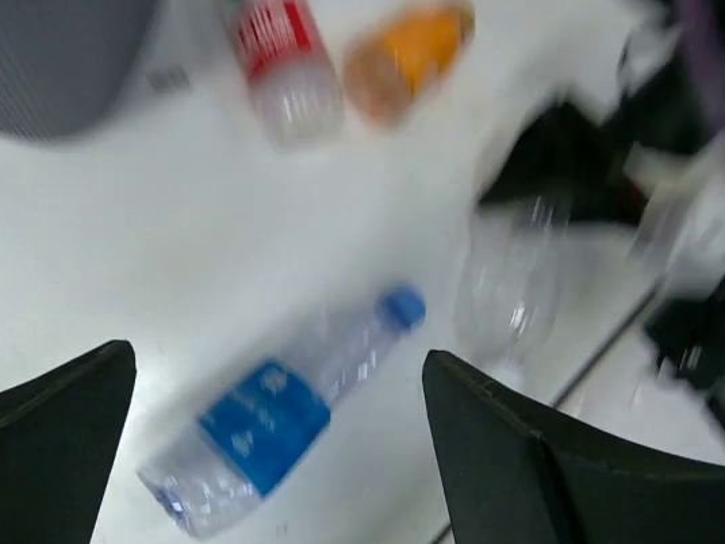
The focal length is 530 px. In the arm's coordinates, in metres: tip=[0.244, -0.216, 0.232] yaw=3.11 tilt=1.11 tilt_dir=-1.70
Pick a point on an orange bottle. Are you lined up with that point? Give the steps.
Orange bottle: pixel (392, 65)
Going straight down, the gripper lands at: (228, 388)
Error right in the picture ≈ 0.107 m
Error up in the picture ≈ 0.227 m
Picture right, in the arm's axes = (cos(yaw), sin(yaw)) = (cos(3.11), sin(3.11)) = (-1.000, 0.032)
Picture up, in the arm's axes = (-sin(yaw), cos(yaw)) = (-0.032, -1.000)
Move = error right × picture right + error up × picture up = 0.107 × (-1.000, 0.032) + 0.227 × (-0.032, -1.000) = (-0.114, -0.224) m
Goal = tip + move = (0.244, -0.216) + (-0.114, -0.224) = (0.130, -0.440) m
Distance to move = √((-0.114)² + (-0.224)²) = 0.251 m
Lined up (within 0.02 m)? 0.251 ≥ 0.02, so no
